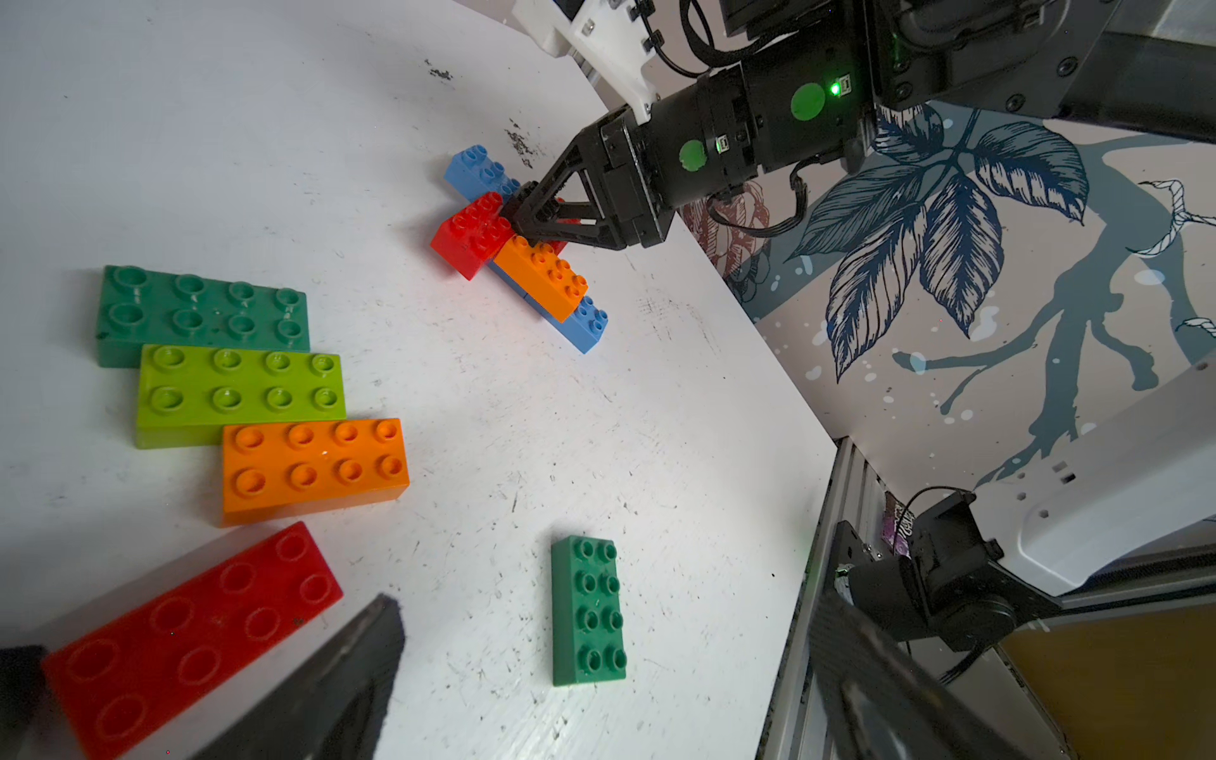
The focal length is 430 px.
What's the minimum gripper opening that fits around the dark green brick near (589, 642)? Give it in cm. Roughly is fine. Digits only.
3
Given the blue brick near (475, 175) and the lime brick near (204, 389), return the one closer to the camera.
lime brick
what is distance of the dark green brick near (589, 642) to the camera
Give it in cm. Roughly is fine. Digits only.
21
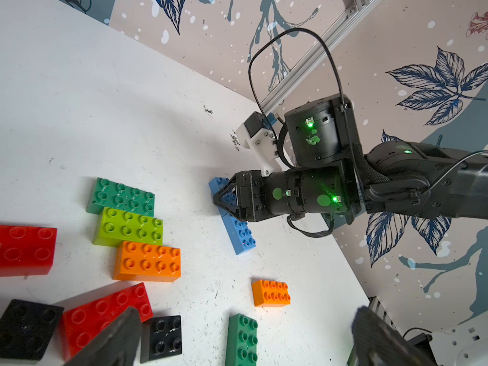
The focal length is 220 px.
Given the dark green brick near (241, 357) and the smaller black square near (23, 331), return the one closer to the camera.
smaller black square
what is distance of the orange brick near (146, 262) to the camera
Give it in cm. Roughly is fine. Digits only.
22
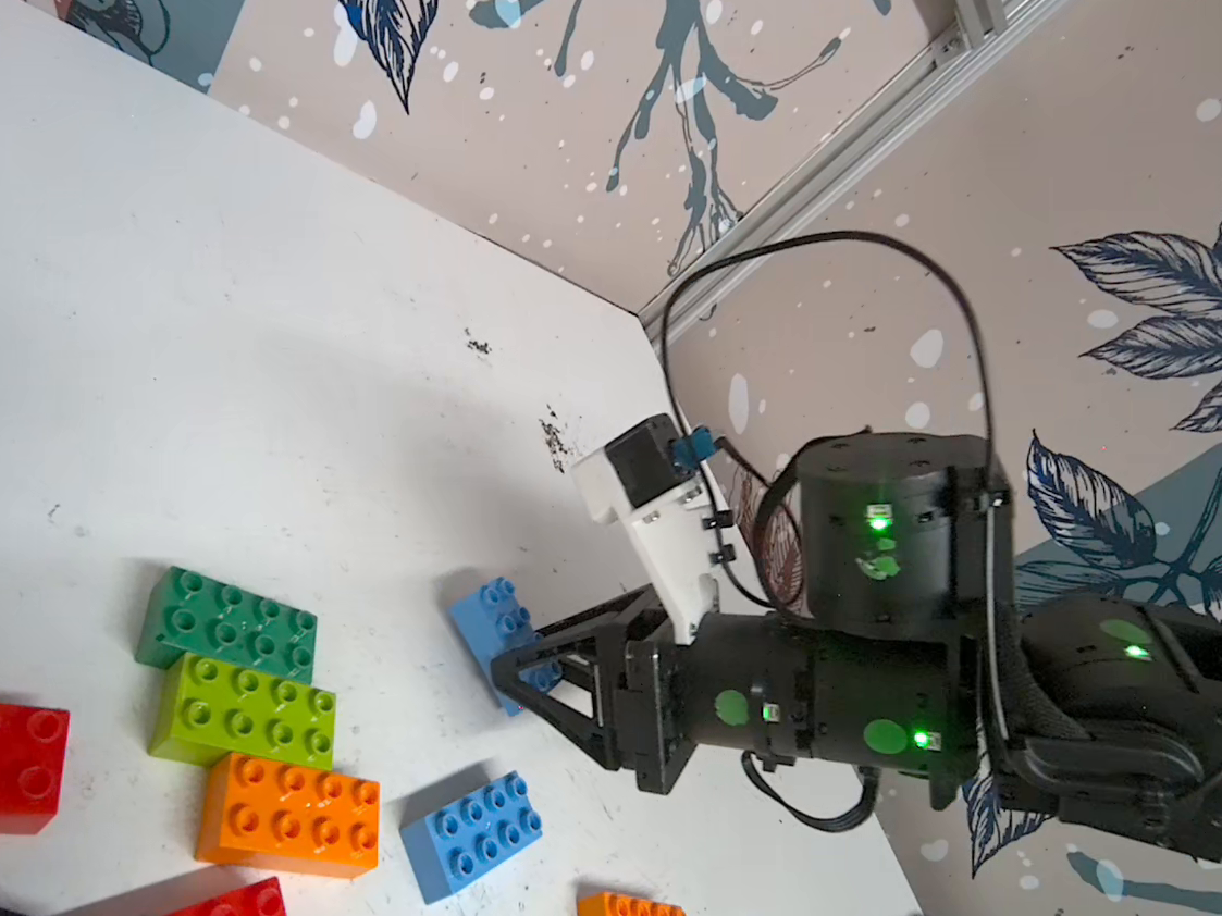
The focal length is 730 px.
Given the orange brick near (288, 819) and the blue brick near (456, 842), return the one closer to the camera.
orange brick
